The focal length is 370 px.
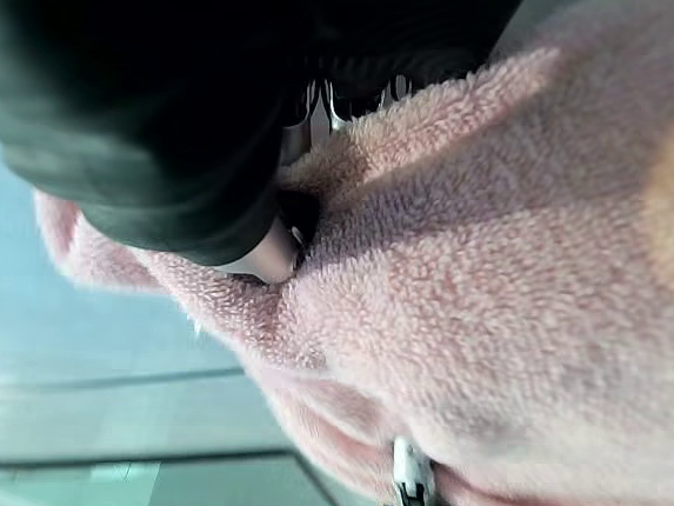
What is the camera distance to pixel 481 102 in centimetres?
8.2

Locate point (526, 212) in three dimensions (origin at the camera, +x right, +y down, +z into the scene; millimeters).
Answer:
(40, -9, 82)

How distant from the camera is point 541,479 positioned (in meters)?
0.11

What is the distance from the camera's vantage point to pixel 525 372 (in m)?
0.08

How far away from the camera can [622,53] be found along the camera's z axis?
3.39 inches

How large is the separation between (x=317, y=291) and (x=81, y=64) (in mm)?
57

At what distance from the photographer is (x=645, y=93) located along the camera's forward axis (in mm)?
83

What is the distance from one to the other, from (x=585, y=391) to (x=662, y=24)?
7.5cm

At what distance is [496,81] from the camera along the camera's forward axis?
8.1 centimetres

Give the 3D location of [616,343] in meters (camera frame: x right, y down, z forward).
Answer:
(0.055, 0.018, 0.074)

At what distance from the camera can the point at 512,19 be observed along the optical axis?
7.8 cm

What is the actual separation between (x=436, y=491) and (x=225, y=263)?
97 mm

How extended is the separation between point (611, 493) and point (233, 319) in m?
0.11

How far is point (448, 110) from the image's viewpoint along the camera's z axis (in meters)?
0.08

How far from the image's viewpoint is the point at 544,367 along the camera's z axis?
3.10 inches

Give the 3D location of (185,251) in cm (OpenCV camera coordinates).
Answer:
(-3.1, 0.0, 7.4)

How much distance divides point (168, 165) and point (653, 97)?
0.316 ft
